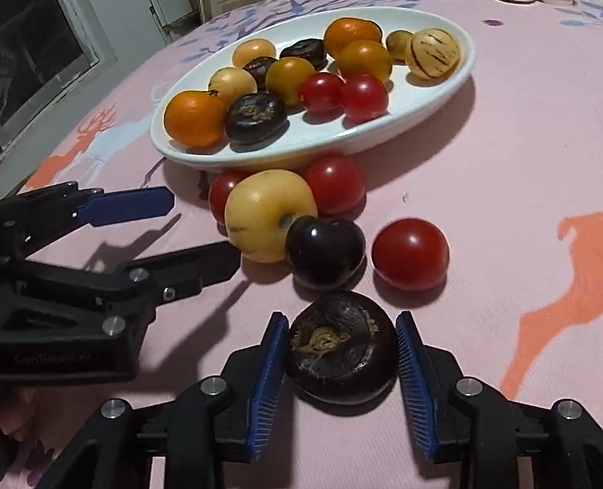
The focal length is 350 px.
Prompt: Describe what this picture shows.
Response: Black gripper jaws are around a dark, round fruit on a pink patterned tablecloth, with more small fruits nearby and on a white oval dish behind.

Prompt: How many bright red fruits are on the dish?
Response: Two

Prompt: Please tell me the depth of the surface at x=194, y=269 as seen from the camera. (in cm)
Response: 12.8 cm

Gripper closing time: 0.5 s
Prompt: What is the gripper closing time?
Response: 0.5 s

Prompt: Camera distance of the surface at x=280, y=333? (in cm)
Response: 11.0 cm

